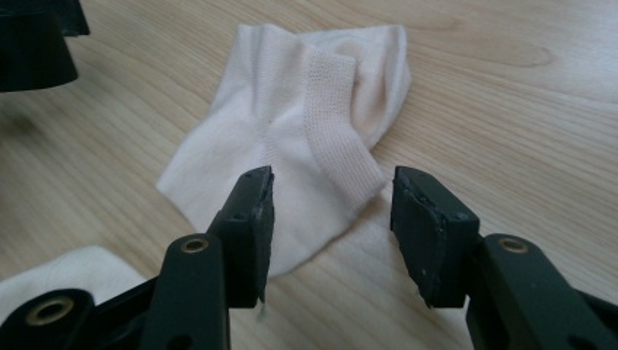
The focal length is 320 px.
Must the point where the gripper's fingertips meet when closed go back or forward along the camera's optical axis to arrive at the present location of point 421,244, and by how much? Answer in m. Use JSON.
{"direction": "back", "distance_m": 0.034}

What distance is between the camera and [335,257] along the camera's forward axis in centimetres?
11.5

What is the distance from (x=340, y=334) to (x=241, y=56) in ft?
0.401

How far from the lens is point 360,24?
16.0 centimetres

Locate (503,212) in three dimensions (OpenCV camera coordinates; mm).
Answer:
(69, 13, 111)

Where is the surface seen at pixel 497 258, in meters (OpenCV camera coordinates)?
(0.038, 0.017, 0.063)

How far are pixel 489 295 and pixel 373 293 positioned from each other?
0.160 feet

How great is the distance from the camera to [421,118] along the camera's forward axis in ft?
0.433

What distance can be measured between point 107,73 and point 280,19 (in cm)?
10.4

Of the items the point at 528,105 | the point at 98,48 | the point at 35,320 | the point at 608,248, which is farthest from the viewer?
the point at 98,48

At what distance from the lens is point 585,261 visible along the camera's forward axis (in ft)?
0.329

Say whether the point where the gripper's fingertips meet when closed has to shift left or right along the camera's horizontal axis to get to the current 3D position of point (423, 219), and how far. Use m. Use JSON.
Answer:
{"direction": "right", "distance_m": 0.019}

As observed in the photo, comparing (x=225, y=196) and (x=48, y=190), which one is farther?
(x=48, y=190)

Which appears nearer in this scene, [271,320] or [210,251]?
[210,251]

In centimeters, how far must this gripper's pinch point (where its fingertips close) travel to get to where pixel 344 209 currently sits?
1.2

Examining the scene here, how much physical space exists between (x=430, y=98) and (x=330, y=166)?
0.180 ft

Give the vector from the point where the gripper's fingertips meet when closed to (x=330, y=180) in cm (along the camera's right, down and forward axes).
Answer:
(-0.1, -0.4, 0.9)

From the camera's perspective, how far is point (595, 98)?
0.400 ft

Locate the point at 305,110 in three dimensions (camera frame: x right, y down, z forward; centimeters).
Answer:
(-0.1, -2.6, 13.0)

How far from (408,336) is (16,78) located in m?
0.152

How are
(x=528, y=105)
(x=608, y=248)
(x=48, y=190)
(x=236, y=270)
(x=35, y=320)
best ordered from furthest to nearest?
(x=48, y=190)
(x=528, y=105)
(x=608, y=248)
(x=236, y=270)
(x=35, y=320)

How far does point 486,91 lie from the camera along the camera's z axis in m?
0.132

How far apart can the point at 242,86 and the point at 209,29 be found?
0.211 feet

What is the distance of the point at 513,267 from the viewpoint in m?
0.060

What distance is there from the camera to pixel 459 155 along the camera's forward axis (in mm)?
123

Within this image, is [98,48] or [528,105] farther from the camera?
[98,48]

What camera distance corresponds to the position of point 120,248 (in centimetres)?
13.3
